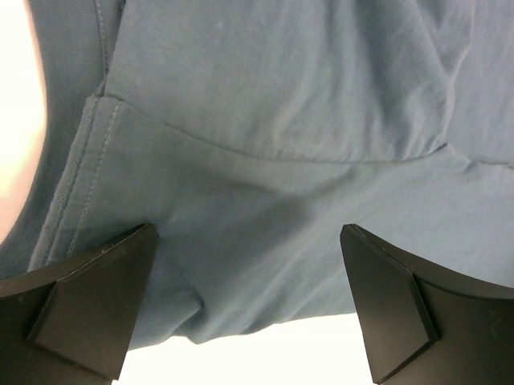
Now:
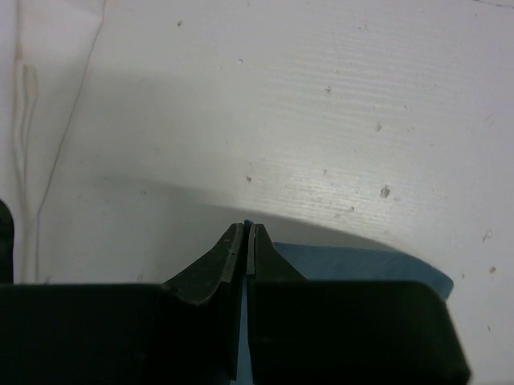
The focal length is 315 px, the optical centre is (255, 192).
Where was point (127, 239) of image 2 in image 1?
out of view
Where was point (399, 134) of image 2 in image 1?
out of view
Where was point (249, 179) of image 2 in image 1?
out of view
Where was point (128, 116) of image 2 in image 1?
out of view
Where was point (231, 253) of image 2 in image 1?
on the gripper
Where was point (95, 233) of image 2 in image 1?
out of view
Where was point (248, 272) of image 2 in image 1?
on the gripper
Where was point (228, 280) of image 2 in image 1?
on the gripper
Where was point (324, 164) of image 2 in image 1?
out of view
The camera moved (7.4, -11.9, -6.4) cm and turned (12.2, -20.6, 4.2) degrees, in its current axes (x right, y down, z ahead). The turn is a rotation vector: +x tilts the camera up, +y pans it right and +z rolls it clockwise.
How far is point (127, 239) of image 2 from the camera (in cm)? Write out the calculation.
Same point in image 1: out of view, so can't triangulate
Estimated depth ≈ 20.0 cm
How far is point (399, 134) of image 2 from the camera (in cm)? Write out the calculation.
Same point in image 1: out of view, so can't triangulate
Estimated depth ≈ 21.0 cm
